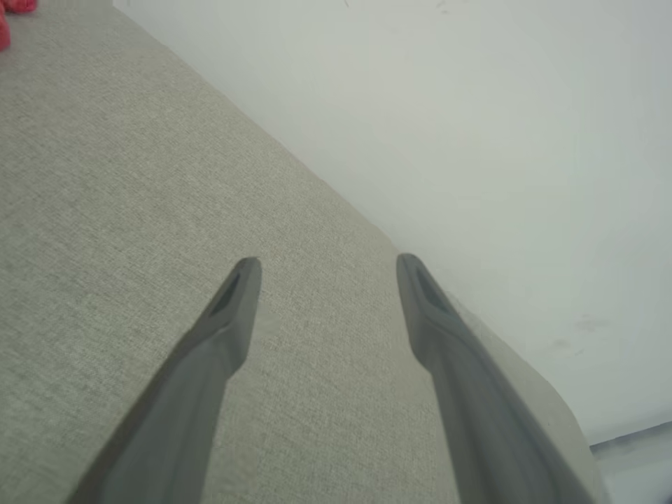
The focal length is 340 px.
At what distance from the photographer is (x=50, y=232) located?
0.184 m

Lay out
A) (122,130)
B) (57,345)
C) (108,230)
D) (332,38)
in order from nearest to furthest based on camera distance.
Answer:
(57,345) < (108,230) < (122,130) < (332,38)

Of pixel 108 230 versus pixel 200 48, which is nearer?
pixel 108 230

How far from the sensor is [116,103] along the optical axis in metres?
0.271

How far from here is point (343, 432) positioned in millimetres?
237

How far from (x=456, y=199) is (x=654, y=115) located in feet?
1.107

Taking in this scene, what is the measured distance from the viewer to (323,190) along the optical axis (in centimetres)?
43.6

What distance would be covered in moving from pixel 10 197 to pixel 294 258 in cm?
18.9

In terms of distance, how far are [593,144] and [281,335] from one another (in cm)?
61.7

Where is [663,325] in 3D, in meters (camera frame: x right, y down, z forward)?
(0.772, 0.174, 0.764)

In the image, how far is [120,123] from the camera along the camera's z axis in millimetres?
260

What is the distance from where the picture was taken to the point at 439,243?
2.320 ft

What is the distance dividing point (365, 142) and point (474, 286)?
0.407m

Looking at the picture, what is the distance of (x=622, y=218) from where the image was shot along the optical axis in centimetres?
62.6

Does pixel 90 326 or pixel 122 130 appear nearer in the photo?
pixel 90 326

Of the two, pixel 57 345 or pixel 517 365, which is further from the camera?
pixel 517 365

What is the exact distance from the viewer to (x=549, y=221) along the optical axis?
647 mm

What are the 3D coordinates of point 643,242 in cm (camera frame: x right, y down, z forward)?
(61.3, -1.8, 64.9)

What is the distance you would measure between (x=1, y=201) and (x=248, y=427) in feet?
0.591

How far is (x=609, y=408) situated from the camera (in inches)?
38.13

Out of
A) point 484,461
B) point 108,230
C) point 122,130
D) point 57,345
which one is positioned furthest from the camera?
point 122,130

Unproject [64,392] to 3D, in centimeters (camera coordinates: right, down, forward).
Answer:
(-12.3, 6.4, 15.4)

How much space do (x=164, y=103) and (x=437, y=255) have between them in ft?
1.879
